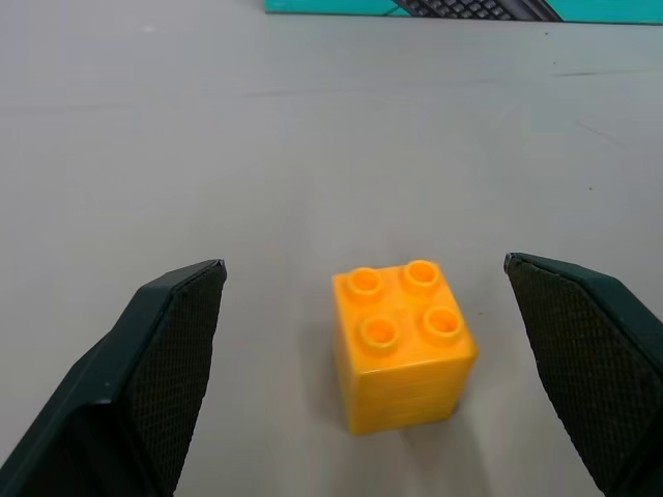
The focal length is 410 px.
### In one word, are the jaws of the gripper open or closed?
Open

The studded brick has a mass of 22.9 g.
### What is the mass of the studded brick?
The mass of the studded brick is 22.9 g.

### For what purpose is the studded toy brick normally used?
It is normally joined with other bricks to build toy structures.

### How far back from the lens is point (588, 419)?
Somewhere near 6.9 centimetres.

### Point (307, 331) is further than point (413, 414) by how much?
About 2.2 centimetres.

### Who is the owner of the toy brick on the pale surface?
The owner of the toy brick cannot be determined from the photo.

